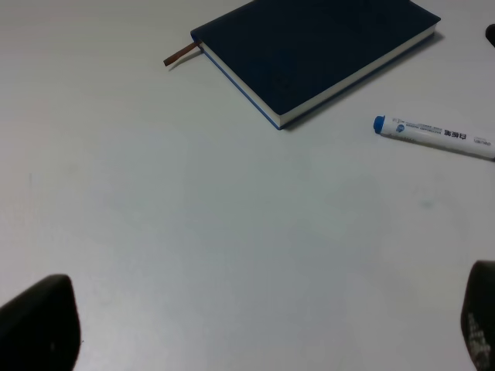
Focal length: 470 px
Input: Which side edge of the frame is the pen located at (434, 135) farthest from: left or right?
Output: left
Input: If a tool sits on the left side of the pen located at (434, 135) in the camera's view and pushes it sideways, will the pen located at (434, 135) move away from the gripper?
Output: yes
